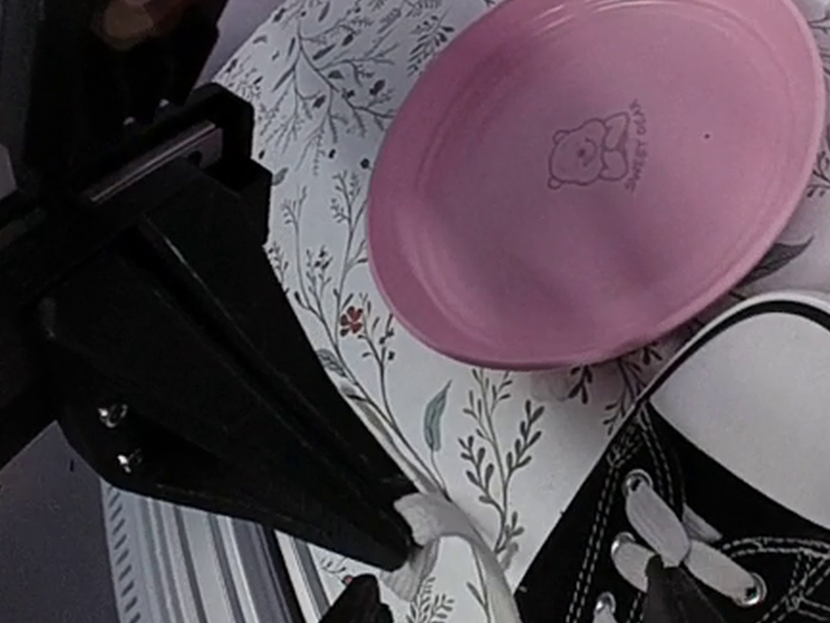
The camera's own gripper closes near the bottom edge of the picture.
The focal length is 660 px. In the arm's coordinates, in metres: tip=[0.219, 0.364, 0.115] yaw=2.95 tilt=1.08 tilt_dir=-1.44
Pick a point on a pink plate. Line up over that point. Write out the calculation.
Pink plate: pixel (597, 160)
Going straight down, the gripper lands at: (701, 601)
Gap right in the picture ≈ -0.017 m
Gap up in the picture ≈ 0.168 m
Picture right, in the arm's axes = (cos(yaw), sin(yaw)) = (cos(2.95), sin(2.95)) = (-0.982, 0.190)
Picture up, in the arm's axes = (-sin(yaw), cos(yaw)) = (-0.190, -0.982)
Move = gap right * picture right + gap up * picture up = -0.017 * (-0.982, 0.190) + 0.168 * (-0.190, -0.982) = (-0.015, -0.168) m
Goal = tip + move = (0.219, 0.364) + (-0.015, -0.168) = (0.204, 0.196) m
Length of the move = sqrt((-0.015)^2 + (-0.168)^2) = 0.169 m
Lined up to begin with (within 0.02 m)? 0.169 >= 0.02, so no
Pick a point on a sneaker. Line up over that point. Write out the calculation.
Sneaker: pixel (760, 470)
Going straight down, the gripper lands at: (701, 601)
Gap right in the picture ≈ 0.028 m
Gap up in the picture ≈ 0.029 m
Picture right, in the arm's axes = (cos(yaw), sin(yaw)) = (cos(2.95), sin(2.95)) = (-0.982, 0.190)
Picture up, in the arm's axes = (-sin(yaw), cos(yaw)) = (-0.190, -0.982)
Move = gap right * picture right + gap up * picture up = 0.028 * (-0.982, 0.190) + 0.029 * (-0.190, -0.982) = (-0.033, -0.023) m
Goal = tip + move = (0.219, 0.364) + (-0.033, -0.023) = (0.186, 0.341) m
Length of the move = sqrt((-0.033)^2 + (-0.023)^2) = 0.040 m
Lined up to begin with (within 0.02 m)? 0.040 >= 0.02, so no
